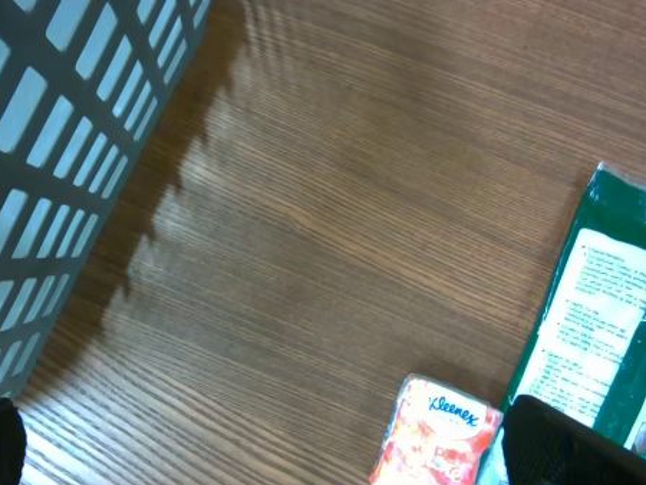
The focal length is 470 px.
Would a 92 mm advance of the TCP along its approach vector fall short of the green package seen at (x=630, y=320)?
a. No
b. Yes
b.
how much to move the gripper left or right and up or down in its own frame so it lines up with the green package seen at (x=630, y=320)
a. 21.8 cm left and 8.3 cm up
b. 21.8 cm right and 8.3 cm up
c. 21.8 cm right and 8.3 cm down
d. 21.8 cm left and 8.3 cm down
c.
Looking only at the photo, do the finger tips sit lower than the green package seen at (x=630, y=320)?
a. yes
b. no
a.
